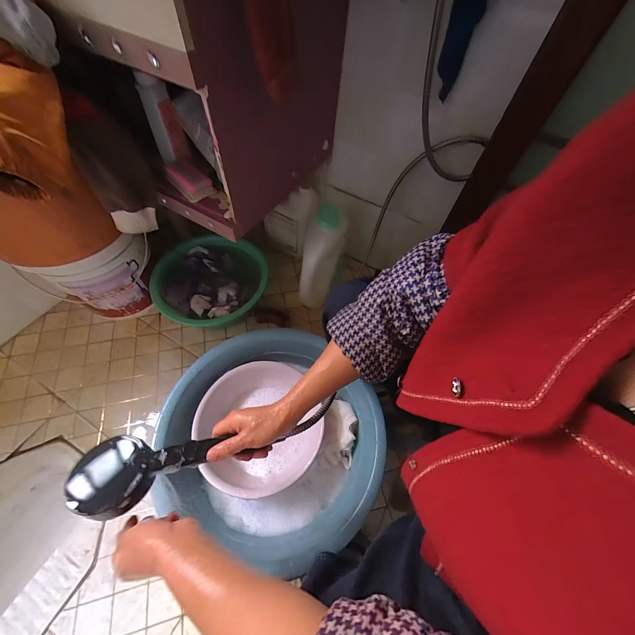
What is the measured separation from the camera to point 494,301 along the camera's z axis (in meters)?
0.214

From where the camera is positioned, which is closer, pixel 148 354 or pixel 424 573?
pixel 424 573

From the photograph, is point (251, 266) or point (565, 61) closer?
point (565, 61)

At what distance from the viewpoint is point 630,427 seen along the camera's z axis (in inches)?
5.68

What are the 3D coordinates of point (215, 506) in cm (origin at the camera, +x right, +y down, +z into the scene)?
(-22.9, 42.1, 60.5)

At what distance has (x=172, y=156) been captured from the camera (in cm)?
65.4

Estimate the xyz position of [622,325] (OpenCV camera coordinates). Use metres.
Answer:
(0.175, 0.004, 0.155)

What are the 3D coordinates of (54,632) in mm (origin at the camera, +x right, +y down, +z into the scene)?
(-545, 653, 562)

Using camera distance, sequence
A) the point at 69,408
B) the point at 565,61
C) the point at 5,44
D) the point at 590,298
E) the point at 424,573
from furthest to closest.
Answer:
the point at 69,408 > the point at 565,61 > the point at 5,44 > the point at 424,573 > the point at 590,298

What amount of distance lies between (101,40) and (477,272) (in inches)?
24.74

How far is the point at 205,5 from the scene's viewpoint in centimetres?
34.8

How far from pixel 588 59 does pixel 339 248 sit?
57.0cm

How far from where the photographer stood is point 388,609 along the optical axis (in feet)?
0.687

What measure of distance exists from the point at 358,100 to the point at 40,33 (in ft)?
2.006

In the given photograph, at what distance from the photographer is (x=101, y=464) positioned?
18.34 inches

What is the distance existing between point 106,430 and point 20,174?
694 millimetres

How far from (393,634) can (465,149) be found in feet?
2.513

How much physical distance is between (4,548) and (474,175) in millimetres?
1452

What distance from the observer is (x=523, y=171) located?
566 millimetres

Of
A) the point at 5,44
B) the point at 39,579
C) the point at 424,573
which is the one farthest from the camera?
the point at 39,579

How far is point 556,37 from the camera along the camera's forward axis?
1.386 feet

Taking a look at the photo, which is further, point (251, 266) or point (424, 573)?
point (251, 266)

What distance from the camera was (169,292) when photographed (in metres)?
0.869
